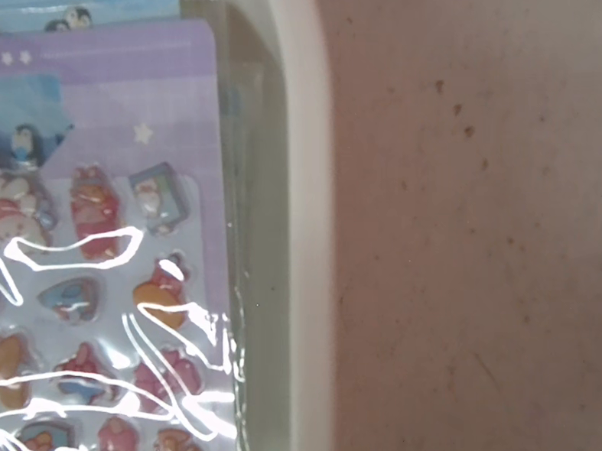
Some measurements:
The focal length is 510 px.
- Distance of the surface at (x=169, y=23) from the lens? Give it in centimetres. Reply in plain English.
- The camera's distance to the surface at (x=169, y=23) comes out to 10.9 cm.
- Distance of the surface at (x=375, y=405) from the lens? Give it in centimetres. Reply in plain English.
- The camera's distance to the surface at (x=375, y=405) comes out to 12.0 cm.
- Distance of the surface at (x=135, y=404) from the lens? Give it in centimetres. Reply in plain English.
- The camera's distance to the surface at (x=135, y=404) comes out to 11.6 cm.
- Distance of the surface at (x=199, y=376) from the lens? Give it in centimetres. Reply in plain English.
- The camera's distance to the surface at (x=199, y=376) comes out to 11.5 cm.
- Distance of the surface at (x=405, y=303) from the lens? Give it in centimetres. Reply in plain English.
- The camera's distance to the surface at (x=405, y=303) comes out to 11.6 cm.
- Distance of the surface at (x=590, y=362) from the lens? Give it in centimetres. Reply in plain English.
- The camera's distance to the surface at (x=590, y=362) comes out to 10.1 cm.
- Estimate the distance from the camera to the surface at (x=63, y=203). Give it in centimetres. Reply in plain English.
- The camera sees the surface at (x=63, y=203) at a depth of 11.3 cm.
- Distance between the surface at (x=590, y=362) and the surface at (x=199, y=376) please
Give it in centimetres. Reply in plain English.
- The segment joining the surface at (x=590, y=362) and the surface at (x=199, y=376) has a length of 8.3 cm.
